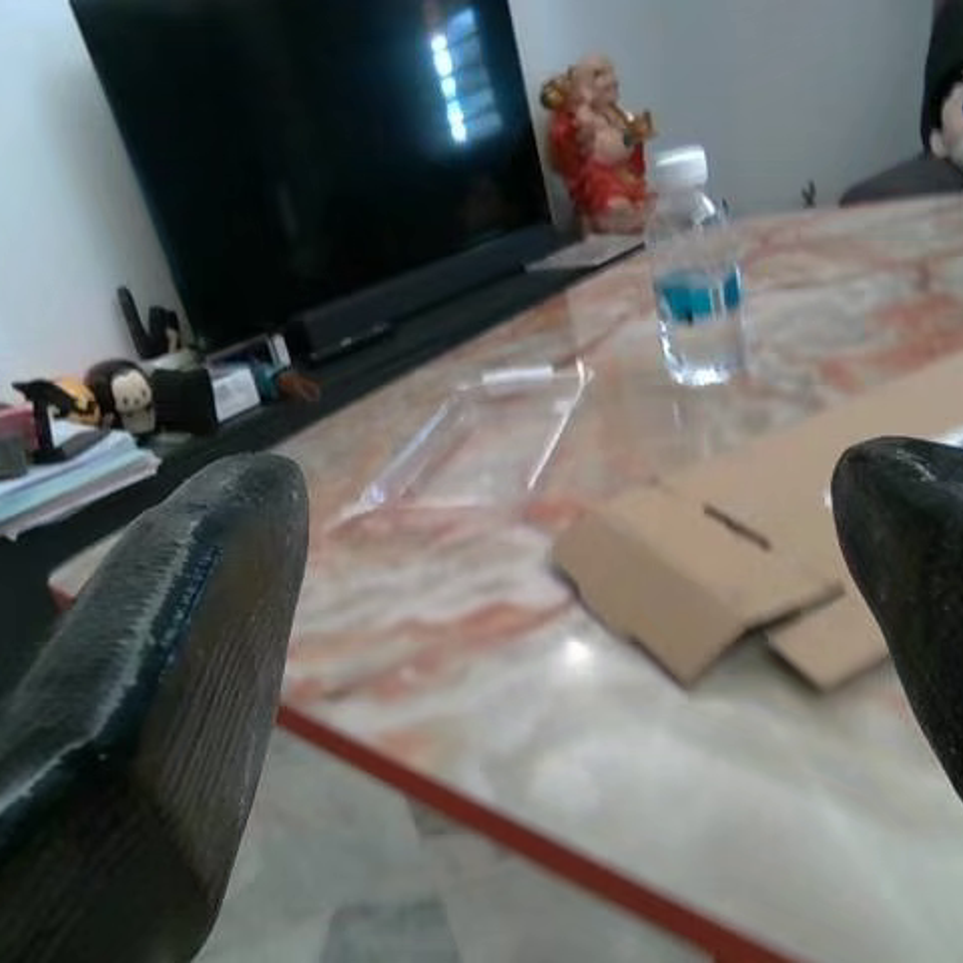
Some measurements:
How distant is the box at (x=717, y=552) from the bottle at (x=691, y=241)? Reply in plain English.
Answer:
The distance from the bottle at (x=691, y=241) to the box at (x=717, y=552) is 22.9cm.
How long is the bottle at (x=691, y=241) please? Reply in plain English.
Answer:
At its longest, the bottle at (x=691, y=241) measures roughly 13.6cm.
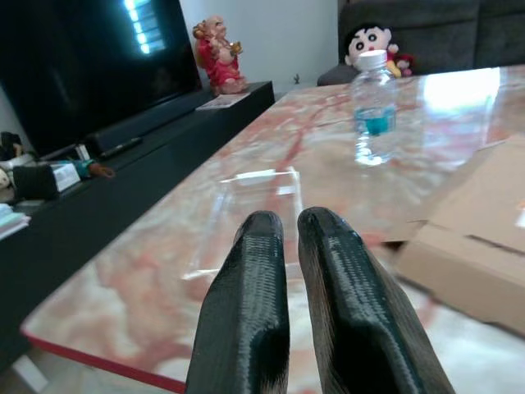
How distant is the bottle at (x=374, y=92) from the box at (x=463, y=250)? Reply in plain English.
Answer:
The distance from the box at (x=463, y=250) to the bottle at (x=374, y=92) is 21.6cm.
